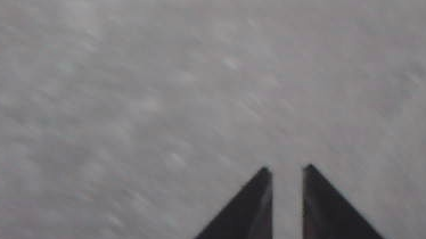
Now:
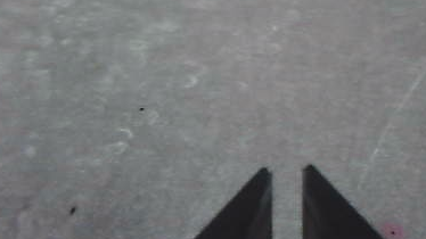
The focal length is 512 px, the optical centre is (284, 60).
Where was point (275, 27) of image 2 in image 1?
[254, 96]
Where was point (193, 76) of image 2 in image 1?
[176, 153]
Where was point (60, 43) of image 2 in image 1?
[47, 131]
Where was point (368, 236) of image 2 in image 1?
on the gripper
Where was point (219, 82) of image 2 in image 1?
[202, 157]
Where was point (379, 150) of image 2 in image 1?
hidden
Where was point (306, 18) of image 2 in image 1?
[284, 84]
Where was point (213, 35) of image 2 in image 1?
[195, 109]
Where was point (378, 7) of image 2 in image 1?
[352, 67]
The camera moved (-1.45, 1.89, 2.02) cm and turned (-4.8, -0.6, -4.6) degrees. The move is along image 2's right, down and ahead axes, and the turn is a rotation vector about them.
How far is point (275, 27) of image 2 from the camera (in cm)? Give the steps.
In image 1: (254, 96)
Lens distortion: small
With the camera's turn undone = (254, 96) rotated by (4.8, 0.6, 4.6) degrees = (258, 51)
Shift in y = 51 − 27 = 24 px
Pixels from centre = 51 − 60 = -9 px
Depth = (focal length × move down − pixels from centre × move ahead) ÷ shift = (512 × 1.89 − (-9) × 2.02) ÷ 24 = (967.68 − (-18.18)) ÷ 24 = 985.86 ÷ 24 = 41.1 cm
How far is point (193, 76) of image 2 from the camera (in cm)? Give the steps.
In image 1: (176, 153)
Lens distortion: small
With the camera's turn undone = (176, 153) rotated by (4.8, 0.6, 4.6) degrees = (177, 101)
Shift in y = 101 − 76 = 25 px
Pixels from centre = 101 − 60 = 41 px
Depth = (focal length × move down − pixels from centre × move ahead) ÷ shift = (512 × 1.89 − 41 × 2.02) ÷ 25 = (967.68 − 82.82) ÷ 25 = 884.86 ÷ 25 = 35.4 cm
